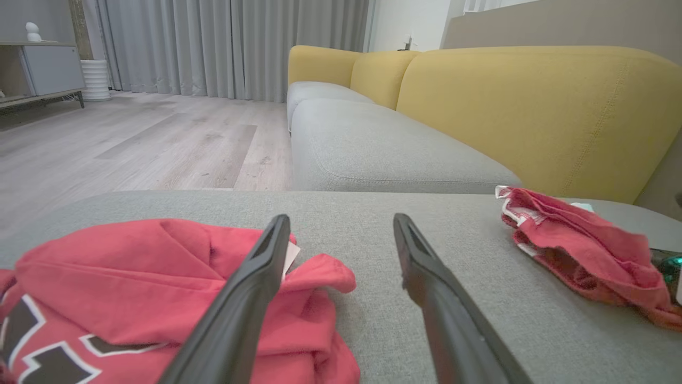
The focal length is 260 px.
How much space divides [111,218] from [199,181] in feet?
3.271

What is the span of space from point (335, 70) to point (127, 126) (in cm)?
181.4

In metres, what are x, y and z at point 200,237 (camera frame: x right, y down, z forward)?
(-0.095, 0.023, 0.173)

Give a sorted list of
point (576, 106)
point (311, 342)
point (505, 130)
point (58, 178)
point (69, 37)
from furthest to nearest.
point (69, 37), point (58, 178), point (505, 130), point (576, 106), point (311, 342)

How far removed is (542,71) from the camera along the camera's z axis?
688 millimetres

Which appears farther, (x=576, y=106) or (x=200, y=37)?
(x=200, y=37)

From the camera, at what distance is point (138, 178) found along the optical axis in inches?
44.22

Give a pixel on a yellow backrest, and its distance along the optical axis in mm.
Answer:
(533, 107), 700 mm

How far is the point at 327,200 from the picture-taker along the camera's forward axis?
349mm

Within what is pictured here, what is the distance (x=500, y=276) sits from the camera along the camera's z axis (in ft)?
0.777

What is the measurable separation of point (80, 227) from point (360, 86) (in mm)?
2270

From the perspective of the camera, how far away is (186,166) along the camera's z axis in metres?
1.303

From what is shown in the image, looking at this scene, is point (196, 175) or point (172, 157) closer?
point (196, 175)

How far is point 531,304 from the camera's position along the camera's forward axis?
21.0 centimetres

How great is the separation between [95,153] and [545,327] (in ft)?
6.126

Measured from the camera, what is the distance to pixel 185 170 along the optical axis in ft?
4.121

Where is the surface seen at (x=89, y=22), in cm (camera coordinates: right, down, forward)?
(-261.5, -188.4, 249.7)

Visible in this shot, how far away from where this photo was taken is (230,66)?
10.220 ft
